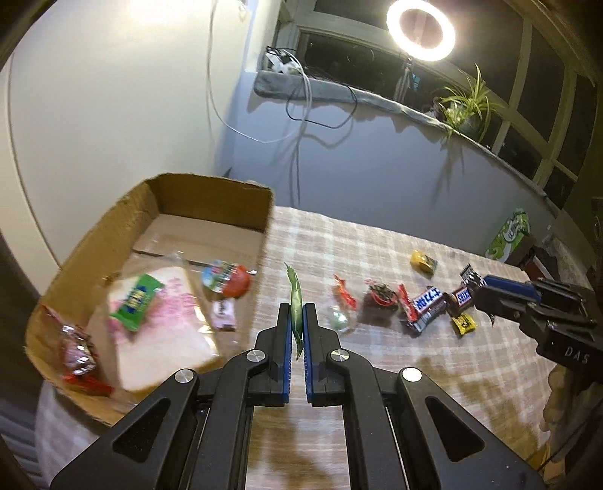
Operator: Which of the surface at (243, 293) and the surface at (289, 201) is at the greater distance from the camera?
Robot: the surface at (289, 201)
Operator: Next: depth of the surface at (420, 154) minus depth of the surface at (148, 302). Give it in inches.
Robot: approximately 19.0 inches
Operator: Give me the depth of the surface at (468, 377). Give it in inches.
Robot: approximately 7.2 inches
Operator: does the surface at (276, 162) sit further than 60 inches away from the lens
Robot: no
